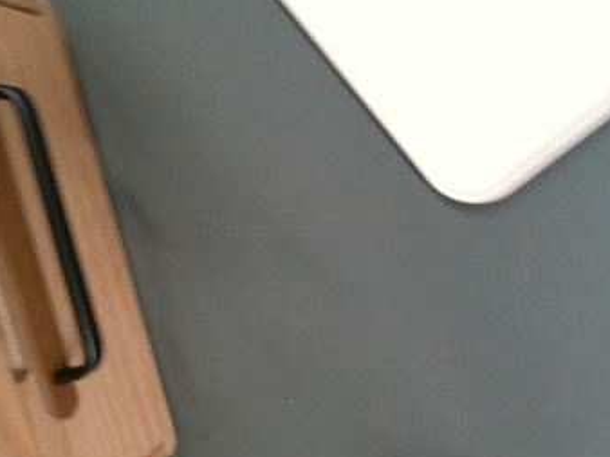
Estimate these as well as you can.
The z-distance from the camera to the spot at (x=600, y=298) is 18.0 inches.
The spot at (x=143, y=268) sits 20.3 inches from the camera.
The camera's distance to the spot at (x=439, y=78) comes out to 18.0 inches.
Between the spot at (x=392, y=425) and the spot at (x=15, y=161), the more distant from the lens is the spot at (x=392, y=425).
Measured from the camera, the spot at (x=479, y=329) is 18.6 inches away.
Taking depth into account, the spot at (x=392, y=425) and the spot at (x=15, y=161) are 12.1 inches apart.
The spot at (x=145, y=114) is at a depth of 19.7 inches.
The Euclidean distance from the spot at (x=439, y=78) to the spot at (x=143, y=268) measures 9.7 inches.
